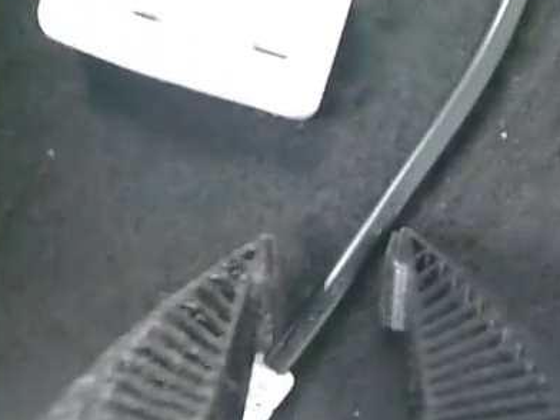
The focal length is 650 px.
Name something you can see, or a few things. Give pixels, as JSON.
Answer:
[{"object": "black cable", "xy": [462, 113]}]

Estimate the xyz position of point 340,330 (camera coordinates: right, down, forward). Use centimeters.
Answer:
(1.2, 2.4, 13.1)

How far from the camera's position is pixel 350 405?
0.436 ft

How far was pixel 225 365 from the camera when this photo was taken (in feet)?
0.32

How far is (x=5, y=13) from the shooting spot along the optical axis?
129mm

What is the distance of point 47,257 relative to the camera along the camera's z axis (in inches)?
5.32

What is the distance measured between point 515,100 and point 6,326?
0.362 feet

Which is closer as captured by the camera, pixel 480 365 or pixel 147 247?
pixel 480 365

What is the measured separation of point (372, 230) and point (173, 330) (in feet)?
0.15

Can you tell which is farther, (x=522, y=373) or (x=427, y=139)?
(x=427, y=139)

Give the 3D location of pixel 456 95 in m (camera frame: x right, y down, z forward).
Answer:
(0.034, -0.022, 0.122)

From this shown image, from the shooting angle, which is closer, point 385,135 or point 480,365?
point 480,365

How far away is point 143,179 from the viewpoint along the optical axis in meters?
0.13

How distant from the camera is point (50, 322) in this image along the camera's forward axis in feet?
0.45

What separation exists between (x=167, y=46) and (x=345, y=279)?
5.7cm

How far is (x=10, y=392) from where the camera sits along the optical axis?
139 millimetres

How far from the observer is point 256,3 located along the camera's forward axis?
0.327ft

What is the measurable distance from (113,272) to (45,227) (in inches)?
0.63
